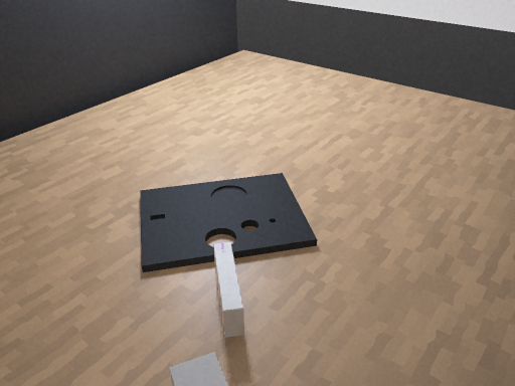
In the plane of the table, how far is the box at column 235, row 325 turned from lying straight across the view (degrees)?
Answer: 80
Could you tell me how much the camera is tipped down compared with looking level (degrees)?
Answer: 34
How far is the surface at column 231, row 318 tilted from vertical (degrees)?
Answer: 0
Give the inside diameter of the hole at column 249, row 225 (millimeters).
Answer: 24
